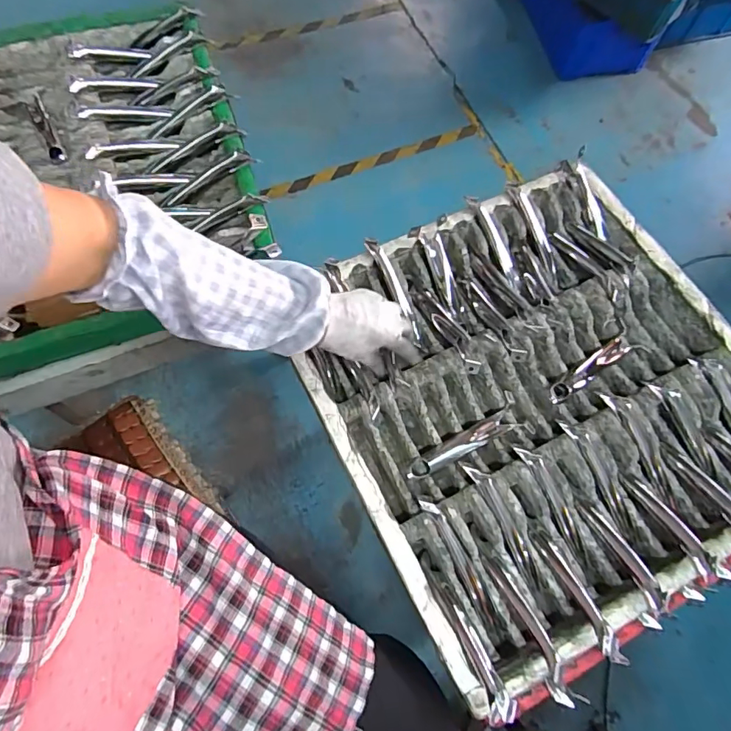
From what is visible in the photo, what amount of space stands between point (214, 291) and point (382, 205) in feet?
3.611

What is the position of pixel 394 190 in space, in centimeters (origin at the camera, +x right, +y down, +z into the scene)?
(8.9, -53.4, 148.3)

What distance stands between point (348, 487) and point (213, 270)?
31.87 inches

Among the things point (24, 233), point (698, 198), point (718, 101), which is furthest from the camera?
point (718, 101)

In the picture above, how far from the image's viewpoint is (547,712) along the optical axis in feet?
3.417

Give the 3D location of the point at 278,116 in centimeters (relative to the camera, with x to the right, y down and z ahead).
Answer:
(-29.3, -83.4, 162.8)

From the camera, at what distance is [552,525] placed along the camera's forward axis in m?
0.586

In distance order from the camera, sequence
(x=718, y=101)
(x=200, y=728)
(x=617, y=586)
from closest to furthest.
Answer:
1. (x=200, y=728)
2. (x=617, y=586)
3. (x=718, y=101)

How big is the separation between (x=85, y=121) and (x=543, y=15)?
65.22 inches

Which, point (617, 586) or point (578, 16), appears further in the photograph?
point (578, 16)

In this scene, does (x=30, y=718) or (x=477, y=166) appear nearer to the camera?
(x=30, y=718)

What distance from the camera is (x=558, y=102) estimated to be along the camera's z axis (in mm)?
1634

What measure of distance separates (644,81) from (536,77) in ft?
1.286

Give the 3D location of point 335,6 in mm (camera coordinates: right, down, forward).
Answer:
(-115, -1381, 1866)

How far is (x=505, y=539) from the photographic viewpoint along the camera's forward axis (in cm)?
57.3

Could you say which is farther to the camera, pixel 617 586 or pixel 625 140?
pixel 625 140

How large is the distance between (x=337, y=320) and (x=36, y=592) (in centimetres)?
37.6

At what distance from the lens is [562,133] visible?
1.569 m

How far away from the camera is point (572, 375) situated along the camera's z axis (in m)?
0.655

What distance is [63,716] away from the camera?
0.326 m

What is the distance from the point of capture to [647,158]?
1.524m

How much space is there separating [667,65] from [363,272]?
1.721 m

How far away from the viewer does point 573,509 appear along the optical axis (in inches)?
23.24
